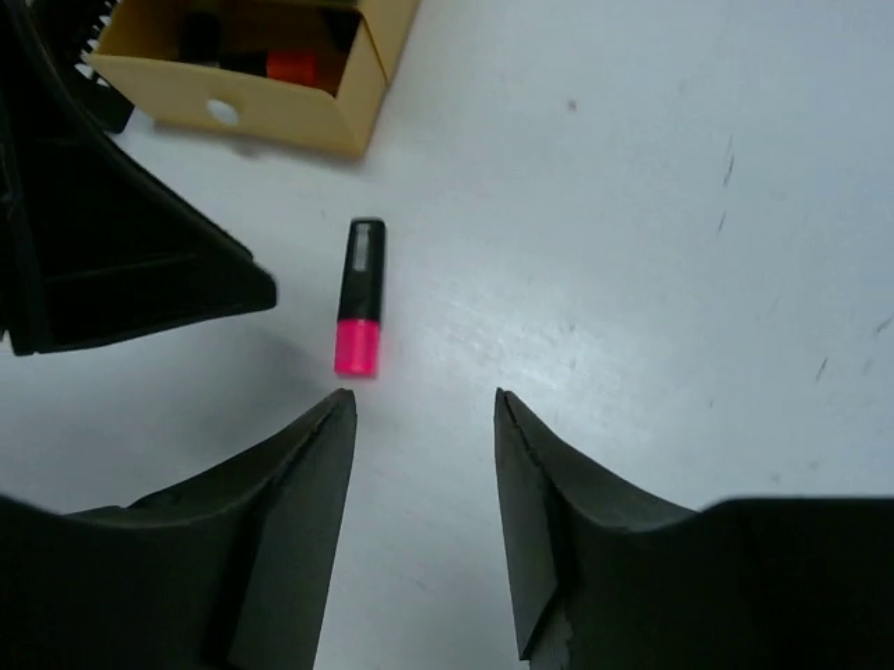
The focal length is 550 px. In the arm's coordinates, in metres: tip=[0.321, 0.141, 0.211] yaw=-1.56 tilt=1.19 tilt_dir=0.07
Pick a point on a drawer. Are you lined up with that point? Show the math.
Drawer: pixel (236, 84)
Going straight down, the gripper lands at: (479, 462)
Offset right in the image ≈ -0.143 m
Offset up in the image ≈ 0.225 m
Image right, in the arm's axes = (cos(yaw), sin(yaw)) = (cos(-1.56), sin(-1.56)) = (0.011, -1.000)
Image up, in the arm's axes = (-sin(yaw), cos(yaw)) = (1.000, 0.011)
Move = offset right × image right + offset up × image up = -0.143 × (0.011, -1.000) + 0.225 × (1.000, 0.011) = (0.223, 0.145) m
Goal = tip + move = (0.321, 0.141) + (0.223, 0.145) = (0.544, 0.286) m
Distance to move = √(0.223² + 0.145²) = 0.266 m
Lined up (within 0.02 m)? 0.266 ≥ 0.02, so no
